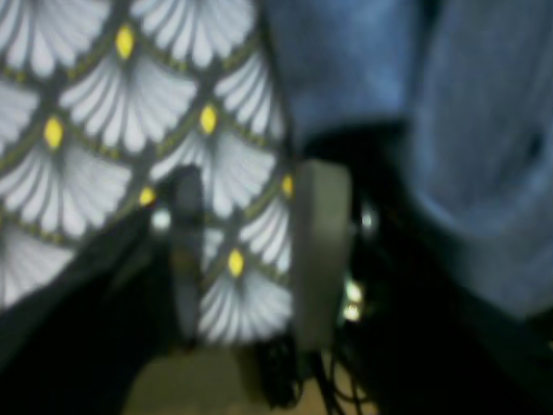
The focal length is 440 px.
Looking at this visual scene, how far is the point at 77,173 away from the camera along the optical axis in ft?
0.342

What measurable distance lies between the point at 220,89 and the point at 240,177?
23 millimetres

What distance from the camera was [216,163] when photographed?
11.2 cm

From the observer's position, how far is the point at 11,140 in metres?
0.100

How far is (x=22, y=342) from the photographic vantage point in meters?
0.059

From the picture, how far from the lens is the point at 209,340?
0.376 ft

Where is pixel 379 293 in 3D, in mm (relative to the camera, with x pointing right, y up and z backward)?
(20, -17, -86)

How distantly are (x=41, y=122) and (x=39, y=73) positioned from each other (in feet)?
0.037

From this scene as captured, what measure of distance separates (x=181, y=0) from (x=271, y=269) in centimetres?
7.1

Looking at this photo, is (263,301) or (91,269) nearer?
(91,269)

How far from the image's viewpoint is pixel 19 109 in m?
0.099

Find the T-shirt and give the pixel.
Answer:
(533,128)

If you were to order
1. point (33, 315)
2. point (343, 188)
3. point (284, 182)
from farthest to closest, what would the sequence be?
1. point (284, 182)
2. point (343, 188)
3. point (33, 315)

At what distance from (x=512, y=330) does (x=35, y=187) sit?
10.4 centimetres

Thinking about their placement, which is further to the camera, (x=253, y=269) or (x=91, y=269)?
(x=253, y=269)

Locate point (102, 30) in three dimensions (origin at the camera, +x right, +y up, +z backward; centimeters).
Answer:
(-4.1, 4.2, -10.1)

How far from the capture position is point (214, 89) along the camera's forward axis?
0.109 metres

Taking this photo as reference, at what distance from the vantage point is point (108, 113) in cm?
10.4
